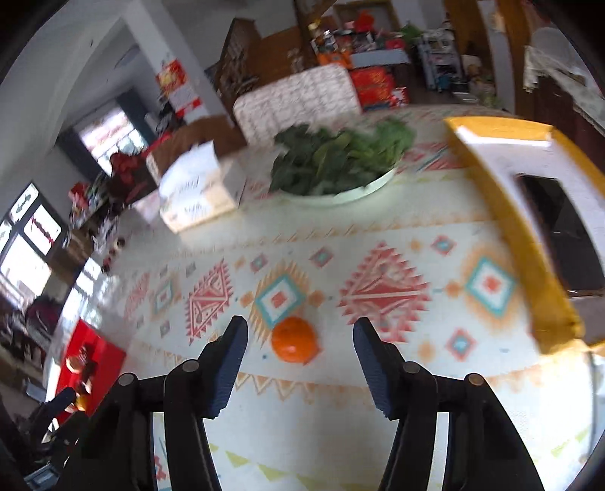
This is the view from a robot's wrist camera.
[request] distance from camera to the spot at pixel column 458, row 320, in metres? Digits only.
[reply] 0.134
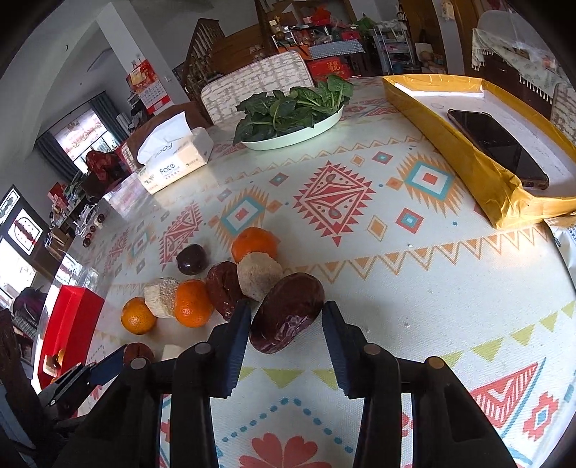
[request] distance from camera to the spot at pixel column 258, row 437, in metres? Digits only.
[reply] 0.086
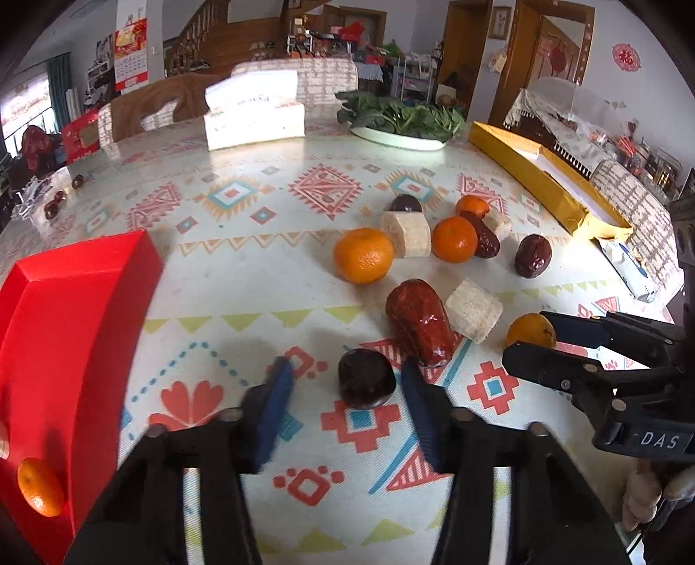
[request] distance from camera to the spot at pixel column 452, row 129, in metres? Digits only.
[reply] 0.348
